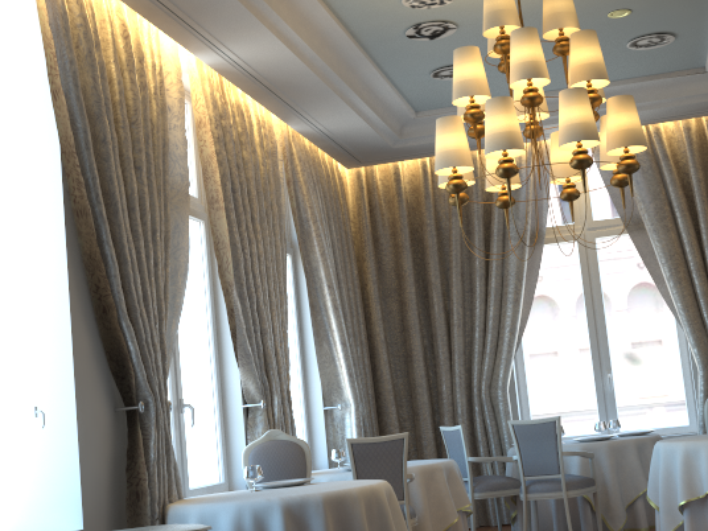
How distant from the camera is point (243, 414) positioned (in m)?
9.54

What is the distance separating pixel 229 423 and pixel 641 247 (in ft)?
17.2

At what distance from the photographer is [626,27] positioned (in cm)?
993

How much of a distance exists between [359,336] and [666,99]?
157 inches

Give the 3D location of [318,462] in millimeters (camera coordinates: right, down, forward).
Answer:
(-350, 1983, 11790)

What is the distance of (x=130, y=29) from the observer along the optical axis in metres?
7.93

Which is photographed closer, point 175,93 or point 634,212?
point 175,93

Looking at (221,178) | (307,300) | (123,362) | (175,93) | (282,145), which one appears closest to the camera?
(123,362)

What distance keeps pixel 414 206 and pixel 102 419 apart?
6.68 metres

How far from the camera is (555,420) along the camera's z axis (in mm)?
10016

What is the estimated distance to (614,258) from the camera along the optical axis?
62.8ft

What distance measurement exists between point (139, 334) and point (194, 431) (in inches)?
100.0

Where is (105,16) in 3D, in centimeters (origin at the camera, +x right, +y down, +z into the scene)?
(-162, -162, 766)

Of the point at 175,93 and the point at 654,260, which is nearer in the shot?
the point at 175,93

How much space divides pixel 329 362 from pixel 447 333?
62.7 inches

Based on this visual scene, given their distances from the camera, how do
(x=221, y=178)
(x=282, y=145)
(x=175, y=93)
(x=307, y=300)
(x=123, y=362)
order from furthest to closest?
1. (x=307, y=300)
2. (x=282, y=145)
3. (x=221, y=178)
4. (x=175, y=93)
5. (x=123, y=362)

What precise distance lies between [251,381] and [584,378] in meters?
10.7

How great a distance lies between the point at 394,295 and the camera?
13.2 metres

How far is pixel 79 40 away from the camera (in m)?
7.22

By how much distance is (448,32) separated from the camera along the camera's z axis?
958cm

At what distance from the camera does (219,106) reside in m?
9.54

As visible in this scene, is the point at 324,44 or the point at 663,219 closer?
the point at 324,44

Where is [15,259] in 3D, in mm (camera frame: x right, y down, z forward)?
(-2013, -36, 7001)
